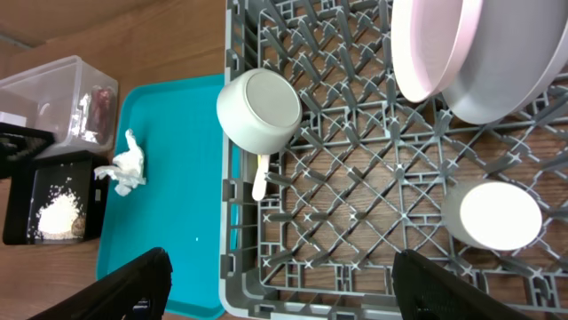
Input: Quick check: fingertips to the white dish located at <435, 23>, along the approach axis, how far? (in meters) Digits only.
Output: 0.29
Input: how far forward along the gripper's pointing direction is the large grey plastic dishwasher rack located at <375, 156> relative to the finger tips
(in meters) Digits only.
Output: 0.29
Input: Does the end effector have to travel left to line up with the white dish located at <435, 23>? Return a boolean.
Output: false
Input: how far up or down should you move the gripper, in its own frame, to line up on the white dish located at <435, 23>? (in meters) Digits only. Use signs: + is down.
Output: -0.08
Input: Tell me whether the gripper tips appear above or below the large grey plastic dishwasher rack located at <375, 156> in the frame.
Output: below
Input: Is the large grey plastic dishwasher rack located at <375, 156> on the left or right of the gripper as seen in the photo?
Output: right
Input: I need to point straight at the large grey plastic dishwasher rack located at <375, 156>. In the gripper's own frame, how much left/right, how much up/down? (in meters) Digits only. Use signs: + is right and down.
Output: [0.13, 0.09]
